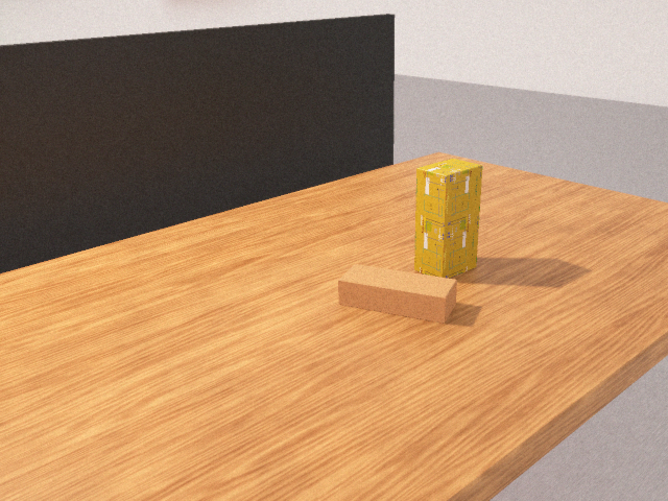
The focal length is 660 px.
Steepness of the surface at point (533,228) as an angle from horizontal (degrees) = 0
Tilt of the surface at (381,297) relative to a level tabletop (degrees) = 90
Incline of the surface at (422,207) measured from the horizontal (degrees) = 90
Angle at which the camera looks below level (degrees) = 23
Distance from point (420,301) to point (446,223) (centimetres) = 10.4
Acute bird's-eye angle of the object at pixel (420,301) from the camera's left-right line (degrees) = 24
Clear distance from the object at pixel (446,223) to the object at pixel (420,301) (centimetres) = 4.6
